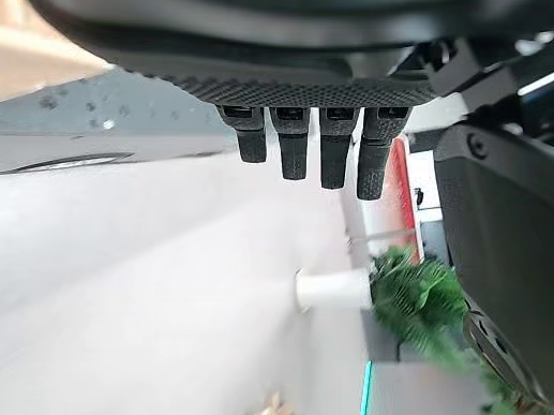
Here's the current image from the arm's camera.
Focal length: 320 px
Prompt: Quick check: how far is point (x=484, y=217) from point (x=399, y=93) in cm? Digits only.
Response: 3

Prompt: Which has the larger distance to the camera, point (x=399, y=93) or point (x=120, y=240)?
Response: point (x=120, y=240)

Prompt: distance from camera to point (x=446, y=198) in cm? Digits only.
Response: 7

Prompt: What's the distance to point (x=468, y=260) from the camera position in cm? Digits only.
Response: 7

Prompt: From this vantage point, how far off is point (x=499, y=279) in cm? Digits only.
Response: 7

Prompt: I'd like the distance from the camera to point (x=484, y=217). Give it in cm. Digits only.
Response: 6

Prompt: distance camera point (x=188, y=4)
Give it in cm. Digits only.
Response: 5

